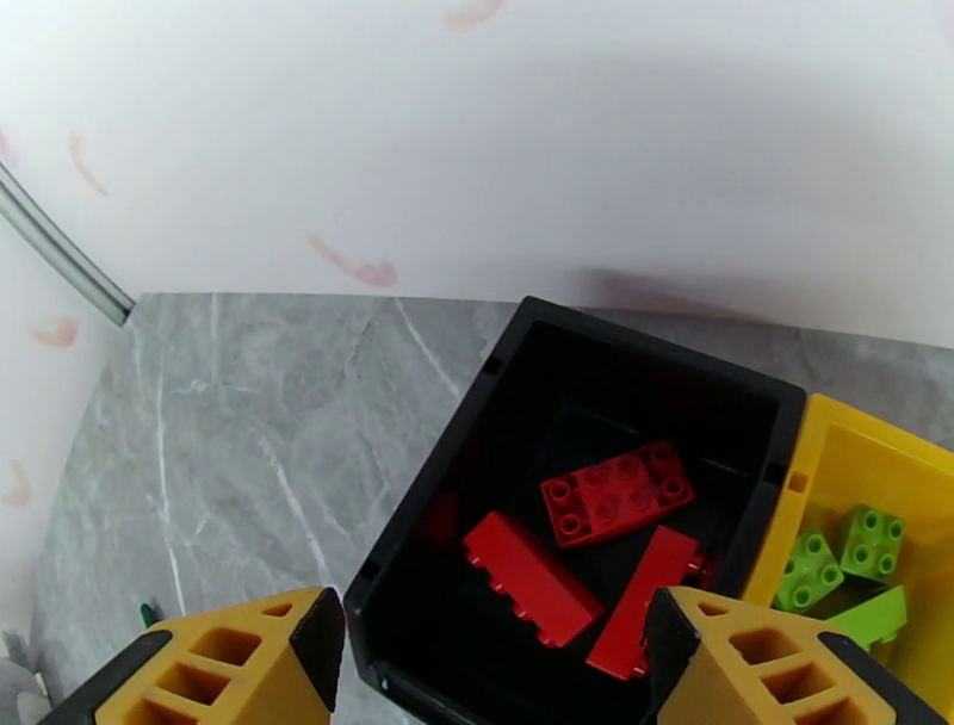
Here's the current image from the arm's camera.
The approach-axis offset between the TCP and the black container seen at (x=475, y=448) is 99 mm.
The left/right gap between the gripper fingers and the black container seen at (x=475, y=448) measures 8 mm left.
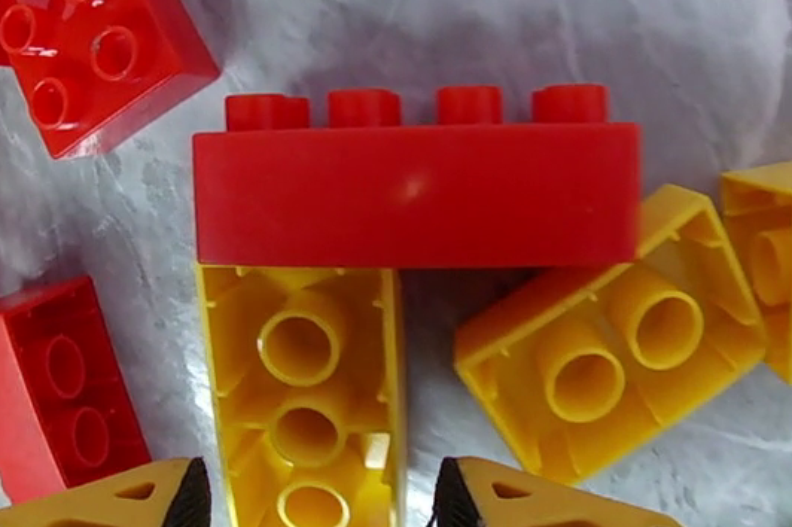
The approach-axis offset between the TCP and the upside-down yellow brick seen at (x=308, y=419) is 15 mm.
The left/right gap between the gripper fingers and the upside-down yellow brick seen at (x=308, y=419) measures 4 mm left.
